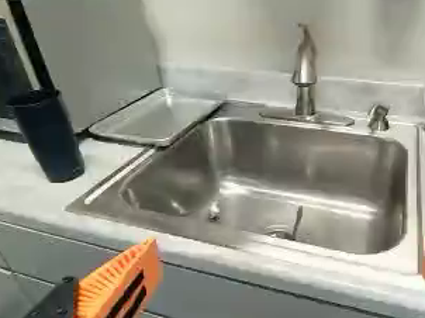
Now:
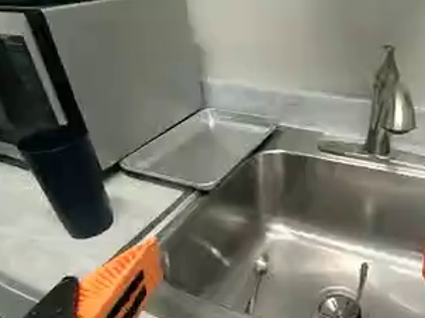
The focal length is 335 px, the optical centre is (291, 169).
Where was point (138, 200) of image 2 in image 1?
[105, 156]
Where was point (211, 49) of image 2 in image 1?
[165, 36]
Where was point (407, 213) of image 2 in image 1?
[330, 162]
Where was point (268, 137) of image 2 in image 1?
[217, 108]
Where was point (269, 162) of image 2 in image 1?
[218, 128]
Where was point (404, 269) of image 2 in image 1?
[332, 208]
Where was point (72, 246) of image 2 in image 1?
[52, 189]
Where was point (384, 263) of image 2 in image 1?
[315, 205]
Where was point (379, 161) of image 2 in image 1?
[306, 121]
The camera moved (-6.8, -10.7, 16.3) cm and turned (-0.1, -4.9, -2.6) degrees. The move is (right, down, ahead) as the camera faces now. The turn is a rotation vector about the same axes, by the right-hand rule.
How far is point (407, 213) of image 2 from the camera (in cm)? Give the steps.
Match in image 1: (330, 162)
Lens distortion: small
With the camera's turn undone = (330, 162) rotated by (0.1, 4.9, 2.6) degrees = (360, 164)
Disparity in y = 164 − 213 = -49 px
Pixels from centre = 164 − 169 = -5 px
Depth = (focal length × move down − pixels from centre × move ahead) / disparity = (335 × (-10.7) − (-5) × 16.3) / (-49) = (-3584.5 − (-81.5)) / (-49) = -3503 / (-49) = 71.5 cm
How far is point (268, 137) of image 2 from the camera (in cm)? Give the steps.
Match in image 1: (217, 108)
Lens distortion: small
With the camera's turn undone = (217, 108) rotated by (0.1, 4.9, 2.6) degrees = (249, 106)
Disparity in y = 106 − 137 = -31 px
Pixels from centre = 106 − 169 = -63 px
Depth = (focal length × move down − pixels from centre × move ahead) / disparity = (335 × (-10.7) − (-63) × 16.3) / (-31) = (-3584.5 − (-1026.9)) / (-31) = -2557.6 / (-31) = 82.5 cm
